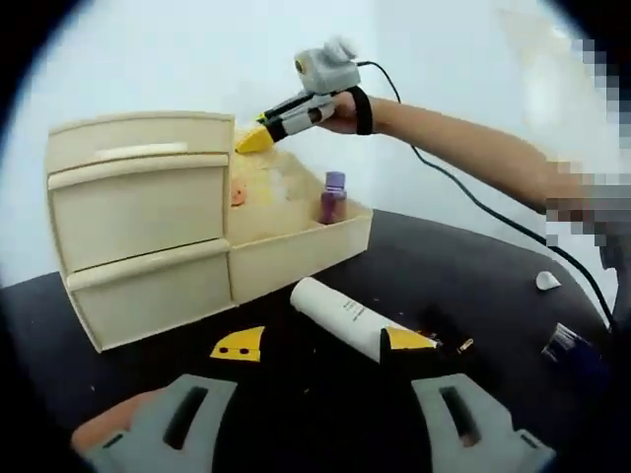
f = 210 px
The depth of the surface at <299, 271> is 0.21 metres.
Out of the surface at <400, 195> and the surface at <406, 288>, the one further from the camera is the surface at <400, 195>.
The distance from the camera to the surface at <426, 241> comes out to 0.37 metres.
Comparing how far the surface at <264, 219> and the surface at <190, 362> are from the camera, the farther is the surface at <264, 219>.
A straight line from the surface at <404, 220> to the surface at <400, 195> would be 0.12 metres long.
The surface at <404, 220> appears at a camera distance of 0.56 metres.
